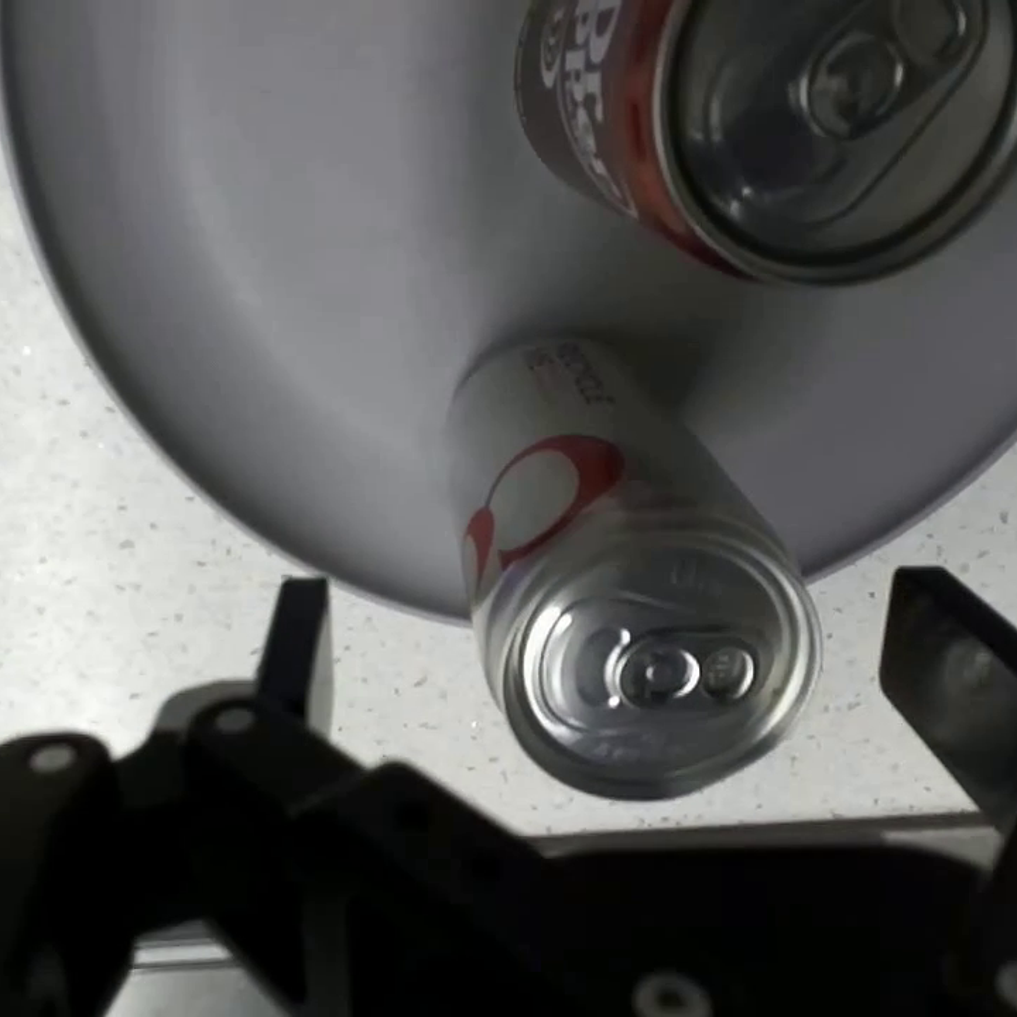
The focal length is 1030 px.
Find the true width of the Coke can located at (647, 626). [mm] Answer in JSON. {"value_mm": 50}
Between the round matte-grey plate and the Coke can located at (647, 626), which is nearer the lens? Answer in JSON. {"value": "Coke can"}
